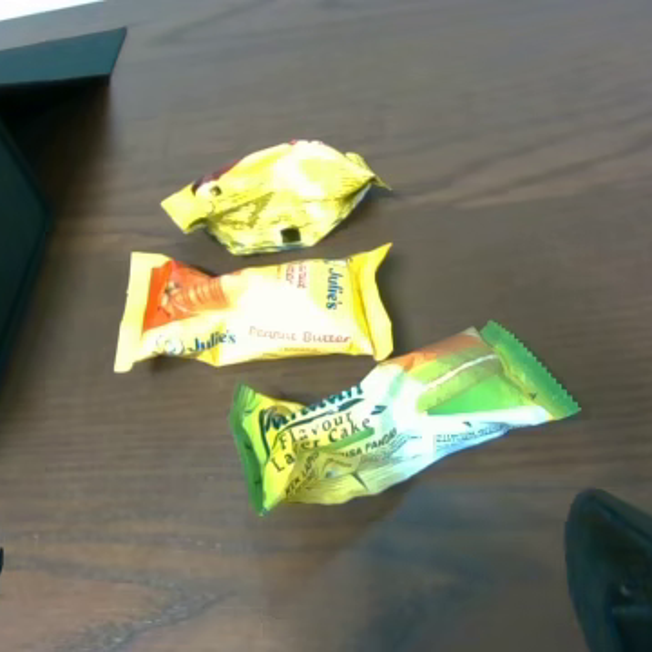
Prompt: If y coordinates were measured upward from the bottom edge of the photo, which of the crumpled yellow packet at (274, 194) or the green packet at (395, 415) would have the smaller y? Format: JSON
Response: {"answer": "the green packet"}

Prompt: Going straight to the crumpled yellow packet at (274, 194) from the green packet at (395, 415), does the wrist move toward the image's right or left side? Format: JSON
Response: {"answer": "left"}

